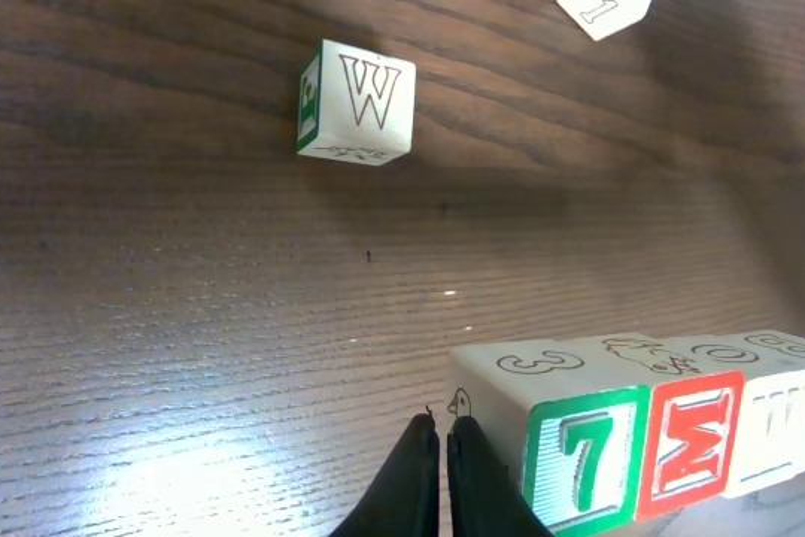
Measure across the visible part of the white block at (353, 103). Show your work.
Actual size ≈ 3.7 cm
Opposite edges: (300, 98), (413, 109)
Apparent size = √((413 - 300)² + (109 - 98)²) = 114 px
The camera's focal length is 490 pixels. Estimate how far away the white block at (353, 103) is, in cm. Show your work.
Depth = focal length × actual size / apparent size = 490 × 3.7 / 114 = 15.9 cm
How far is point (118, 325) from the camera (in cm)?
14.4
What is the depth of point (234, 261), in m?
0.160
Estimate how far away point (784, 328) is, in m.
0.345
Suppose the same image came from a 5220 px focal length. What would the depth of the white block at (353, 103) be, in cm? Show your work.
Depth = focal length × actual size / apparent size = 5220 × 3.7 / 114 = 169.4 cm
